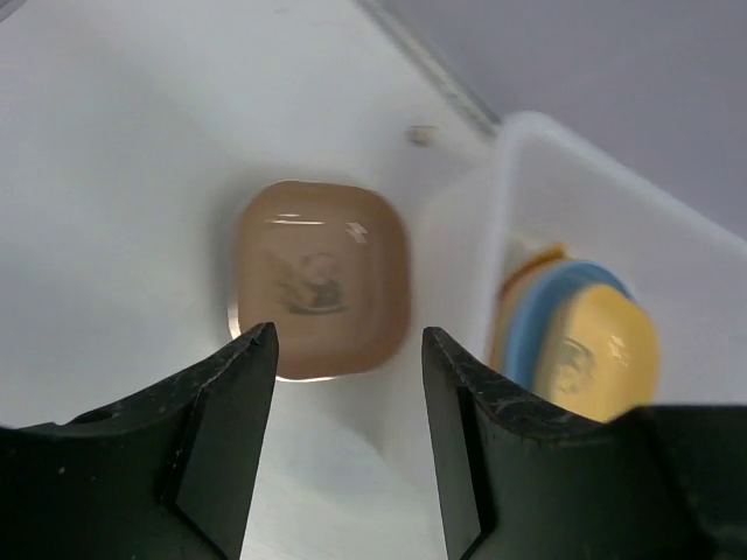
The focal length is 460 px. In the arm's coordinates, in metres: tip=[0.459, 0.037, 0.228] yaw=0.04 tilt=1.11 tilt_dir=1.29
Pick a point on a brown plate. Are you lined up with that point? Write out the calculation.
Brown plate: at (322, 268)
Spot straight below the gripper: (206, 339)
Gap right in the image ≈ 0.085 m
Gap up in the image ≈ 0.056 m
Image right, in the arm's axes = (cos(yaw), sin(yaw)) = (cos(0.04), sin(0.04)) = (0.999, 0.040)
Image up, in the arm's axes = (-sin(yaw), cos(yaw)) = (-0.040, 0.999)
Move = gap right × image right + gap up × image up = 0.085 × (0.999, 0.040) + 0.056 × (-0.040, 0.999) = (0.083, 0.059) m
New position = tip + move = (0.459, 0.037) + (0.083, 0.059) = (0.542, 0.096) m
Distance to move = √(0.083² + 0.059²) = 0.102 m
Lined up (within 0.02 m)? 0.102 ≥ 0.02, so no
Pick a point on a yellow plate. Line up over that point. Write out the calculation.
Yellow plate: at (598, 370)
Spot straight below the gripper: (206, 339)
Gap right in the image ≈ 0.354 m
Gap up in the image ≈ -0.030 m
Image right, in the arm's axes = (cos(yaw), sin(yaw)) = (cos(0.04), sin(0.04)) = (0.999, 0.040)
Image up, in the arm's axes = (-sin(yaw), cos(yaw)) = (-0.040, 0.999)
Move = gap right × image right + gap up × image up = 0.354 × (0.999, 0.040) + (-0.030) × (-0.040, 0.999) = (0.355, -0.016) m
New position = tip + move = (0.459, 0.037) + (0.355, -0.016) = (0.814, 0.021) m
Distance to move = √(0.355² + (-0.016)²) = 0.355 m
Lined up already (within 0.02 m)? 0.355 ≥ 0.02, so no
